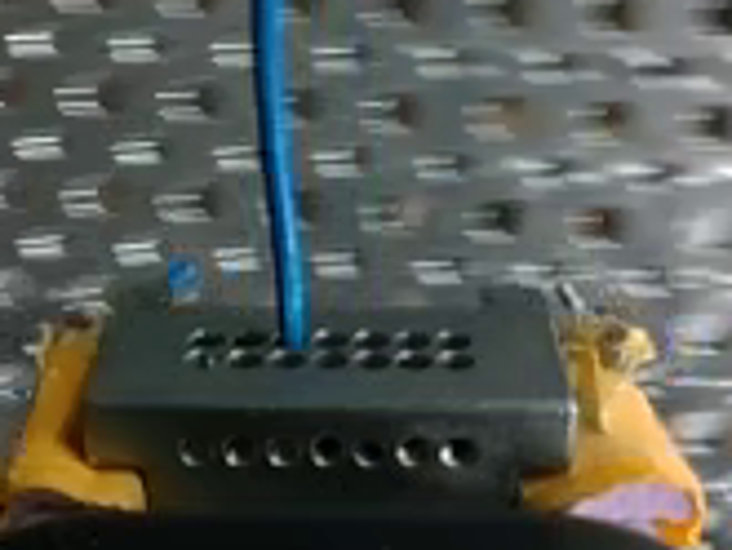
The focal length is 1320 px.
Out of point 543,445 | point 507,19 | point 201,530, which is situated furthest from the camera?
point 507,19

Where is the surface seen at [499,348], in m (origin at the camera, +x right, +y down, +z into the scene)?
(0.012, 0.007, 0.123)

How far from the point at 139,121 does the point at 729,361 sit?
0.125 meters

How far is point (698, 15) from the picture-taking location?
0.251m

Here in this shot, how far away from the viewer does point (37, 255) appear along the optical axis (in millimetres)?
267

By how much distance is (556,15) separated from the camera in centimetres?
25.3

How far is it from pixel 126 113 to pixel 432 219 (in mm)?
64

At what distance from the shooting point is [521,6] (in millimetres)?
253

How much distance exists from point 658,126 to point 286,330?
0.149 metres

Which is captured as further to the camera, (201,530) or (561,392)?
(561,392)

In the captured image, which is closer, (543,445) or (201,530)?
(201,530)

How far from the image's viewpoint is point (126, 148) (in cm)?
26.3

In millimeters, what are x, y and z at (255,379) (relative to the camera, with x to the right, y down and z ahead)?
(-10, 9, 119)

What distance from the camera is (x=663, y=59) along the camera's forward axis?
0.253m

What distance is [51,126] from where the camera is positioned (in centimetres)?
26.2

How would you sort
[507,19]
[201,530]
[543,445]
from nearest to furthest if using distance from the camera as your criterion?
[201,530] < [543,445] < [507,19]

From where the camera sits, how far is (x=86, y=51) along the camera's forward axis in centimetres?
25.9

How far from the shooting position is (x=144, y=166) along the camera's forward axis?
263 millimetres

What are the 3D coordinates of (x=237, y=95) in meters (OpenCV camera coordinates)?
(-0.025, -0.035, 0.259)

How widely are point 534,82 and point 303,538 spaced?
0.183 meters

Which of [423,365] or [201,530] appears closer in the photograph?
[201,530]

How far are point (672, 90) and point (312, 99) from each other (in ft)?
0.224

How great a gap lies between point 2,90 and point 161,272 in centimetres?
4.8
